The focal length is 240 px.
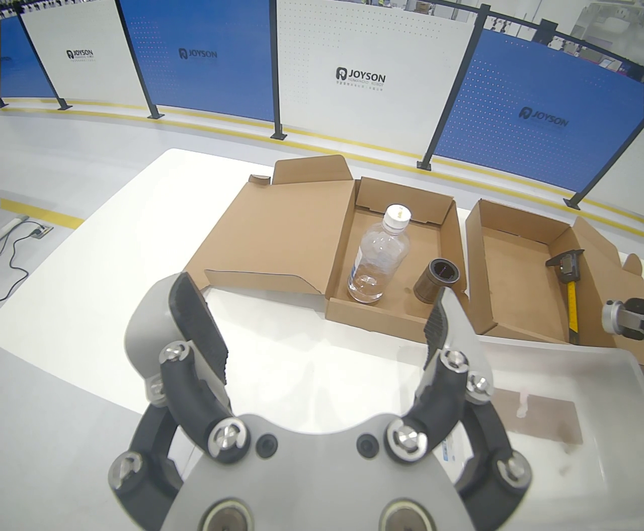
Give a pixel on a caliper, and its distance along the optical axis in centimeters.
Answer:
[568,282], 43.7 centimeters

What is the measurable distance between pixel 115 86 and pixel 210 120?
1145mm

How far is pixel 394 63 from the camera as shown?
1.729m

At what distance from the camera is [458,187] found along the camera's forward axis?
6.731ft

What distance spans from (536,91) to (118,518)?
3.241 metres

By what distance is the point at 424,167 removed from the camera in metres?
2.170

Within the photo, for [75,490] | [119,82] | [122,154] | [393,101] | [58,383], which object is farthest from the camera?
[119,82]

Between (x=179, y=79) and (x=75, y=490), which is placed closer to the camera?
(x=75, y=490)

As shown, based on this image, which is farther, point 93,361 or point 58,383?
point 58,383

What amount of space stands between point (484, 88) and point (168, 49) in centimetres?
270.2

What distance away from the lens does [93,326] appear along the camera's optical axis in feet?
1.214

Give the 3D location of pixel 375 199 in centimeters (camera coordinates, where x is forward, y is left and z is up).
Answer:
(53.9, -13.1, 17.0)

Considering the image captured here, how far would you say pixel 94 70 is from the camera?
7.570 feet

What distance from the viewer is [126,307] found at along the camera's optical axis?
0.393 m

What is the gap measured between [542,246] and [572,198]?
2462 mm

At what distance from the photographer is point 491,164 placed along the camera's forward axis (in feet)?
6.842

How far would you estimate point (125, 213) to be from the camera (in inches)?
20.42

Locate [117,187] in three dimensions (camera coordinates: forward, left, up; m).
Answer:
(1.804, 1.558, 0.688)
